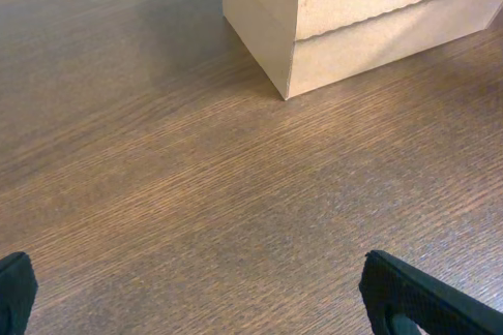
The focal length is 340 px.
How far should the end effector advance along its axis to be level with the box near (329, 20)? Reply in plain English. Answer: About 6 in.
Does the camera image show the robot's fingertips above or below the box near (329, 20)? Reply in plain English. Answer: The robot's fingertips appear below the box near (329, 20) in the camera image.
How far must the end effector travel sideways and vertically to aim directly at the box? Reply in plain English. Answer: Needs 3 in right and 2 in up to point at the box.
